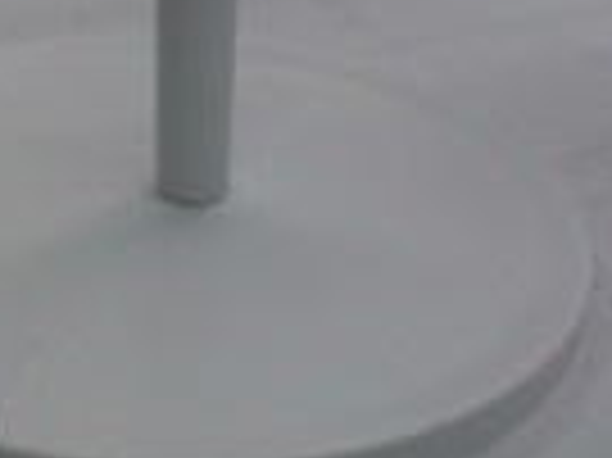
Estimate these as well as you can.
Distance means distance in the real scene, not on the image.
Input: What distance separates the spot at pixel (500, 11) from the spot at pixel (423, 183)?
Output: ~20.5 cm.
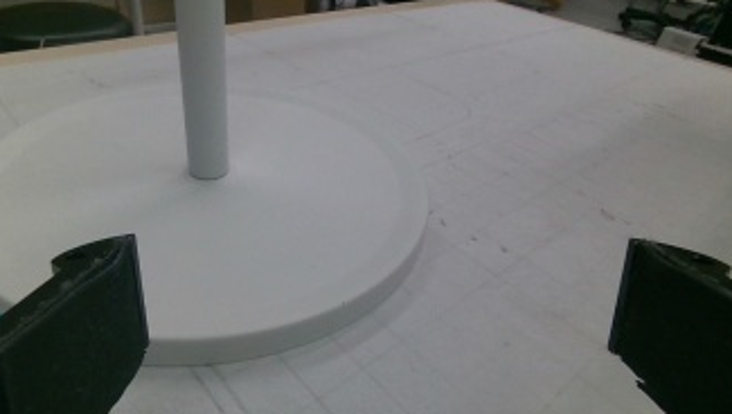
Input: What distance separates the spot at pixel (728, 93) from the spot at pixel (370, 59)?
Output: ~33.7 cm.
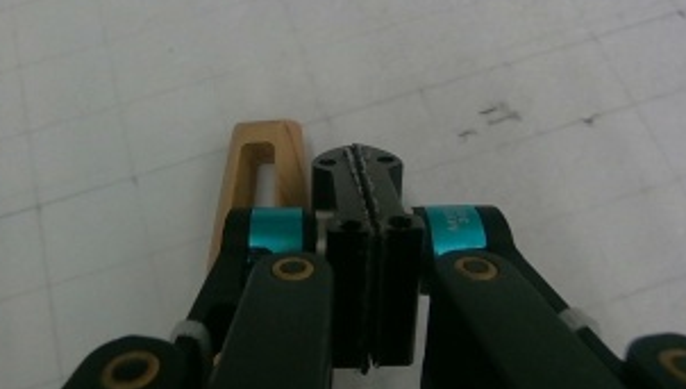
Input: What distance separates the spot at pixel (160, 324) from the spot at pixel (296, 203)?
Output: ~4.3 cm.
